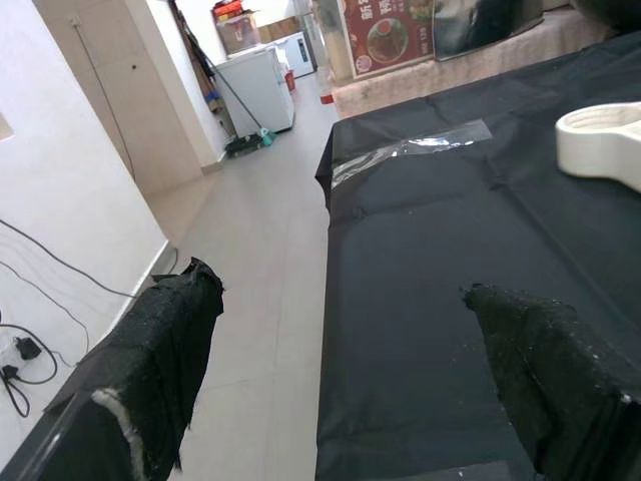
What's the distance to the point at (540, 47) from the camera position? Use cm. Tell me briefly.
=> The point at (540, 47) sits 86.0 cm from the camera.
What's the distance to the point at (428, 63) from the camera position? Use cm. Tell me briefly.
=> The point at (428, 63) sits 88.1 cm from the camera.
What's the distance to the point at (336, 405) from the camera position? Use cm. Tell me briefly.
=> The point at (336, 405) sits 19.2 cm from the camera.
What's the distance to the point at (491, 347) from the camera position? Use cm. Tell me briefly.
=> The point at (491, 347) sits 9.3 cm from the camera.
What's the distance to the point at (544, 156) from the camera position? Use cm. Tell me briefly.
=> The point at (544, 156) sits 34.6 cm from the camera.
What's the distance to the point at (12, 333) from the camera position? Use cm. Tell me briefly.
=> The point at (12, 333) sits 112.6 cm from the camera.
